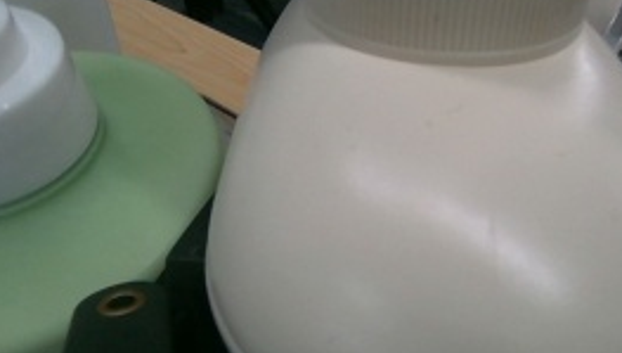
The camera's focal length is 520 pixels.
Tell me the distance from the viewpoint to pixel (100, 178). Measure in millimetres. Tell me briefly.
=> The distance between the lens and pixel (100, 178) is 104 millimetres.
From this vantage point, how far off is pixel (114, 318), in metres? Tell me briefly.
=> The range from the camera to pixel (114, 318) is 0.07 metres.
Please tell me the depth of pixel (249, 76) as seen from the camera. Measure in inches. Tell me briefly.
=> Pixel (249, 76) has a depth from the camera of 17 inches.
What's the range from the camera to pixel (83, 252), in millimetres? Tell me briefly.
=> Pixel (83, 252) has a depth from the camera of 96 millimetres.
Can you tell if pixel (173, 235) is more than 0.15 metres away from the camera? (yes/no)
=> no
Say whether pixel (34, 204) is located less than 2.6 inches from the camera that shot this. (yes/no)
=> no
